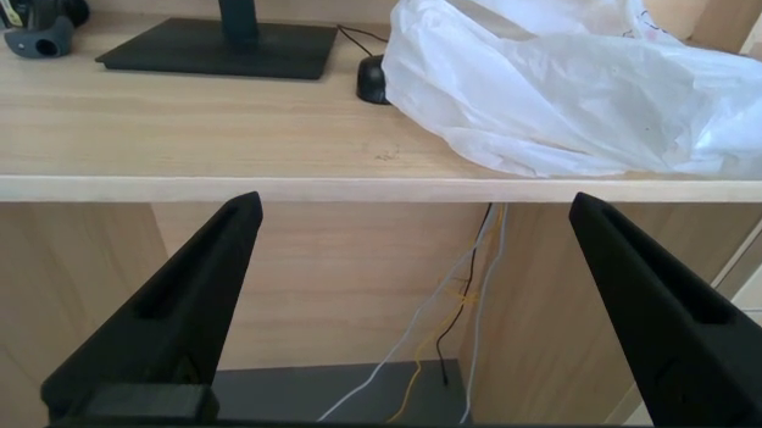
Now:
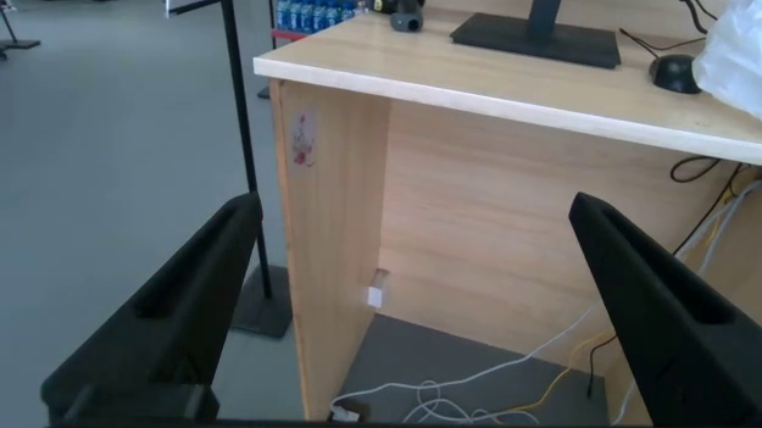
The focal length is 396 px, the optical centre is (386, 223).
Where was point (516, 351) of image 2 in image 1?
[369, 362]
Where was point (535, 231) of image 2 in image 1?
[347, 243]
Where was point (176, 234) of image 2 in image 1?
out of view
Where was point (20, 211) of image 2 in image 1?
out of view
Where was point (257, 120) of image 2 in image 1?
hidden
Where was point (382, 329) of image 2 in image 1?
[219, 383]
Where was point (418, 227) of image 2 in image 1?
hidden
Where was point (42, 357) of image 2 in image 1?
out of view
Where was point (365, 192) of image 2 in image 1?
[118, 252]
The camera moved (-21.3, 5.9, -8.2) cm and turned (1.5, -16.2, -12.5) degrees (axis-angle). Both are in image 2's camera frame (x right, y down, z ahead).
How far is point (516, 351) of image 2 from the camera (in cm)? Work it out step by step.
In image 1: (369, 362)
Lens distortion: small
With the camera's turn undone = (369, 362) rotated by (-1.5, 16.2, 12.5) degrees = (450, 381)
Disparity in x = 450 - 516 = -66 px
Pixels from centre = 450 - 386 = 64 px
Depth = (focal length × move right - pixels from centre × move ahead) / disparity = (396 × (-21.3) - 64 × (-8.2)) / (-66) = (-8434.8 - (-524.8)) / (-66) = -7910 / (-66) = 119.8 cm
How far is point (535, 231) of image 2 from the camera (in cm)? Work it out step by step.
In image 1: (347, 243)
Lens distortion: small
With the camera's turn undone = (347, 243) rotated by (-1.5, 16.2, 12.5) degrees = (454, 257)
Disparity in x = 454 - 535 = -81 px
Pixels from centre = 454 - 386 = 68 px
Depth = (focal length × move right - pixels from centre × move ahead) / disparity = (396 × (-21.3) - 68 × (-8.2)) / (-81) = (-8434.8 - (-557.6)) / (-81) = -7877.2 / (-81) = 97.2 cm
